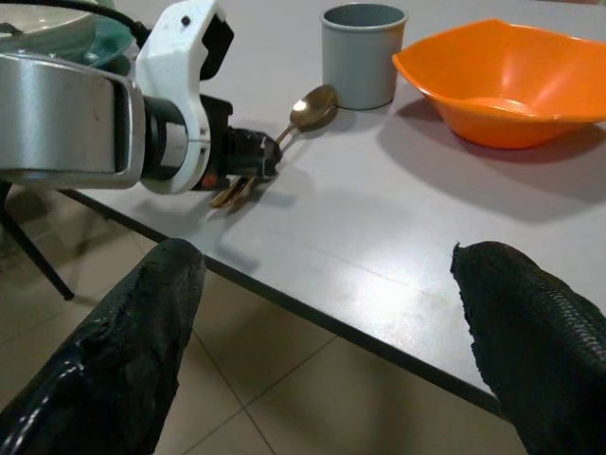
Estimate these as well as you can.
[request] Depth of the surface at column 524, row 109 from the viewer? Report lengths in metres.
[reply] 0.361
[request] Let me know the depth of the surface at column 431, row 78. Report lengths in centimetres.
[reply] 36.1
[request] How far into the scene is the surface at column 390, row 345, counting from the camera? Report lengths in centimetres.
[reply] 20.8
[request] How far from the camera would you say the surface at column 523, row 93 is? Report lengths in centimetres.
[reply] 36.7
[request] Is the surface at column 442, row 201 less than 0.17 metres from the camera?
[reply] No.
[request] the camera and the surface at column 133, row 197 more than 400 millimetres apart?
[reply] No.
